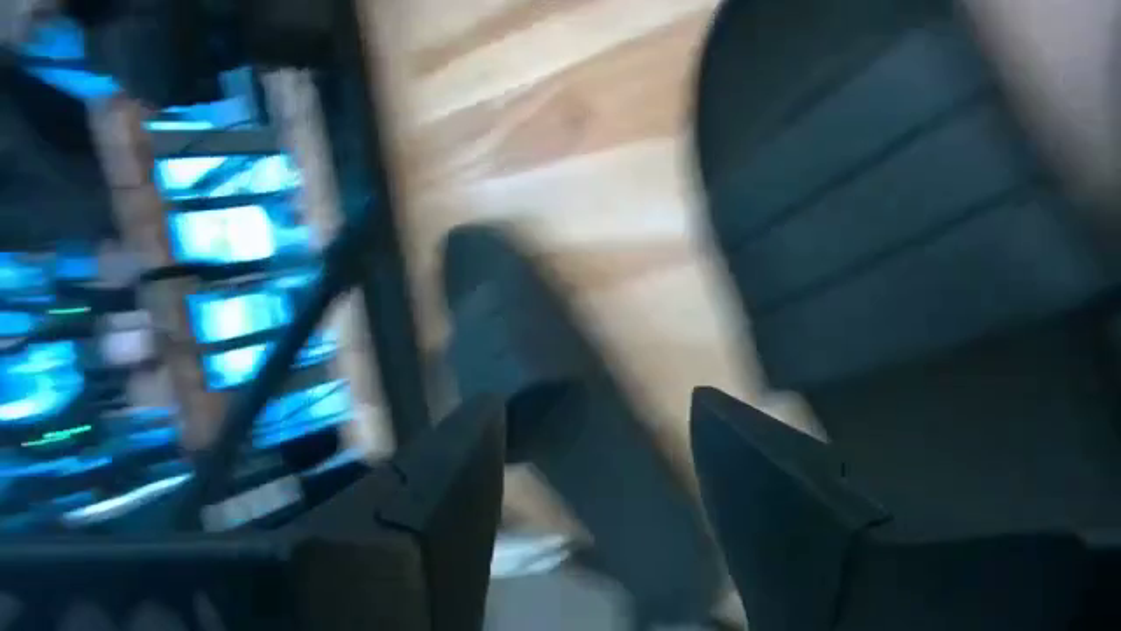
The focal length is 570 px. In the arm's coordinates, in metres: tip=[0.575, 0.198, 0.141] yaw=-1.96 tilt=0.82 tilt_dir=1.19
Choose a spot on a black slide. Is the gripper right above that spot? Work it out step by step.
Black slide: at (522, 356)
Where the gripper would land: (812, 307)
Gap right in the picture ≈ -0.133 m
Gap up in the picture ≈ -0.062 m
Picture right, in the arm's axes = (cos(yaw), sin(yaw)) = (cos(-1.96), sin(-1.96)) = (-0.379, -0.925)
Picture up, in the arm's axes = (-sin(yaw), cos(yaw)) = (0.925, -0.379)
Move = gap right × picture right + gap up × picture up = -0.133 × (-0.379, -0.925) + (-0.062) × (0.925, -0.379) = (-0.007, 0.147) m
Target = tip + move = (0.575, 0.198) + (-0.007, 0.147) = (0.568, 0.345) m
Length of the move = √((-0.007)² + 0.147²) = 0.147 m
Lined up (within 0.02 m)? 0.147 ≥ 0.02, so no
